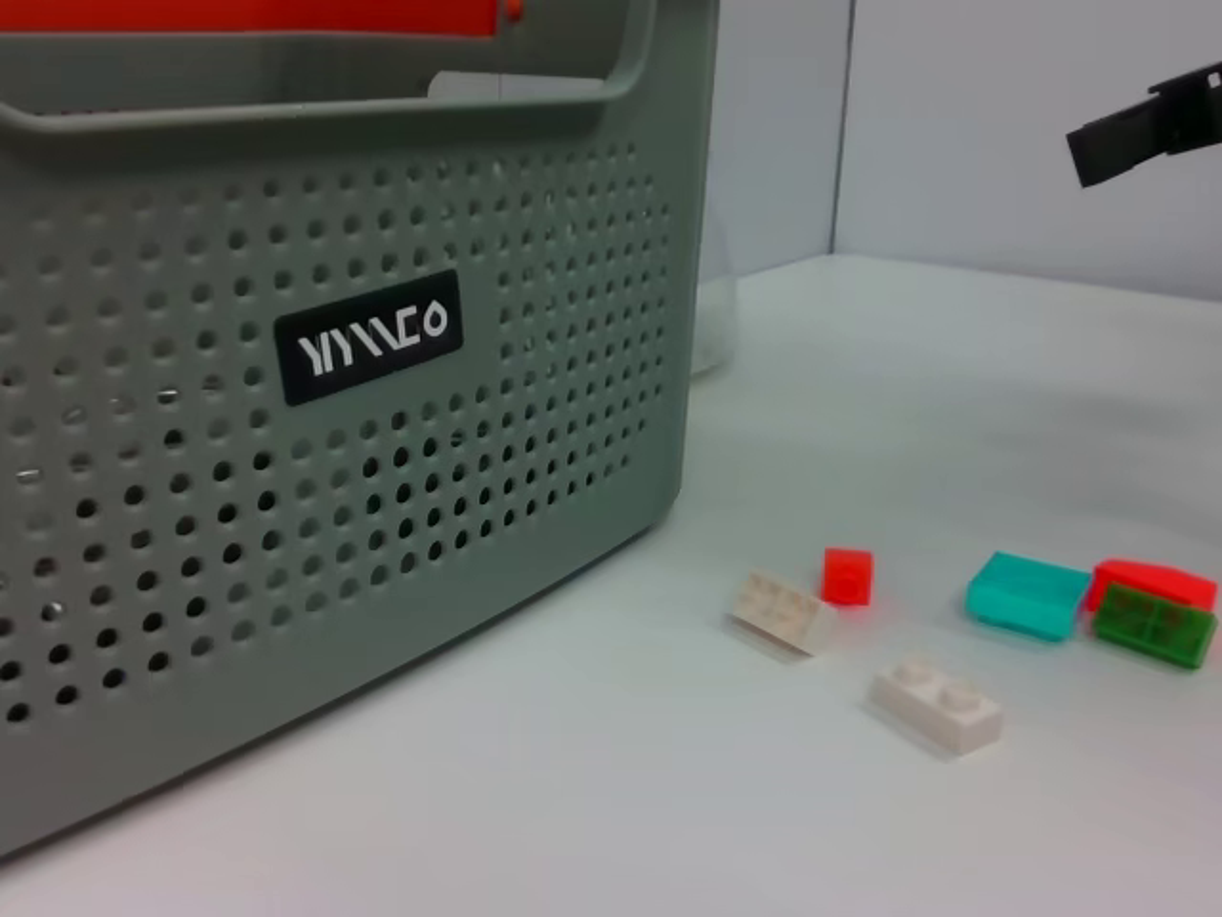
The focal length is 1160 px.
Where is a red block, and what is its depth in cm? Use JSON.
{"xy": [846, 568], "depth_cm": 37.9}
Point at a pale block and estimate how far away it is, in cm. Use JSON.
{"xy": [778, 610], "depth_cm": 35.8}
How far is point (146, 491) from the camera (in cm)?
25.3
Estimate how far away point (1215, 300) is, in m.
0.827
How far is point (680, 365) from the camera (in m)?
0.411
